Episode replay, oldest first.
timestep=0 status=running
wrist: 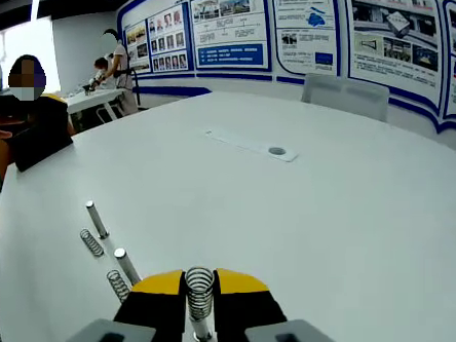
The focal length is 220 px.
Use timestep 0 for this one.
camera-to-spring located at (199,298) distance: 106 mm.
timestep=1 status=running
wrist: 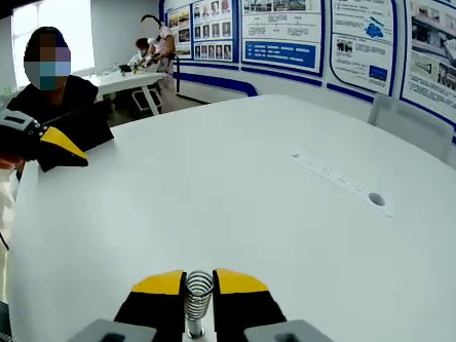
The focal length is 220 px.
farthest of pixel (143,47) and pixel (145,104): Pixel (143,47).
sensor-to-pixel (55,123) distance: 361 mm.
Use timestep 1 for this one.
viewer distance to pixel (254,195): 357 mm.
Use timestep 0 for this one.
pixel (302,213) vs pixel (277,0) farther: Pixel (277,0).
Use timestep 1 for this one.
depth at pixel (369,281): 209 mm.
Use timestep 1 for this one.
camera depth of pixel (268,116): 738 mm.
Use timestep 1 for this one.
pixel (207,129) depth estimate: 606 mm.
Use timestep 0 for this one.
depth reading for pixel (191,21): 2441 mm.
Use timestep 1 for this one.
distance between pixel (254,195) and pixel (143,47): 3259 mm.
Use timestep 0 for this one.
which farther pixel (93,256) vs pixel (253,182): Pixel (253,182).
